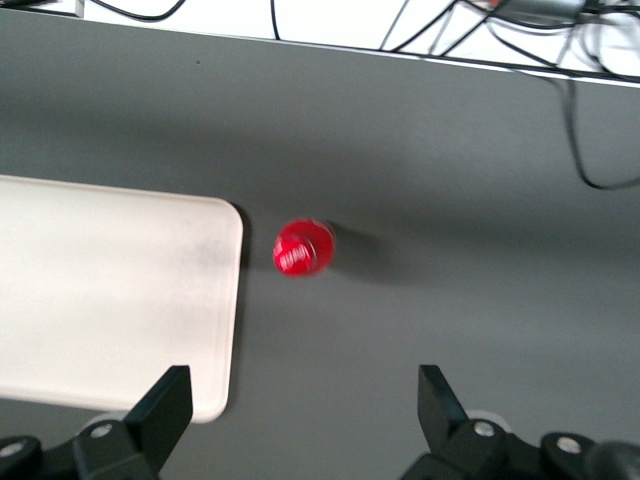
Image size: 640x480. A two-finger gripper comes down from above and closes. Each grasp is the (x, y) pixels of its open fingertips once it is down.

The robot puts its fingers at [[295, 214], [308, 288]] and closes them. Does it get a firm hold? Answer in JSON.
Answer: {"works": true}

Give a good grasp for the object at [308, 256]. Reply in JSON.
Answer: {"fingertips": [[260, 235], [345, 262]]}

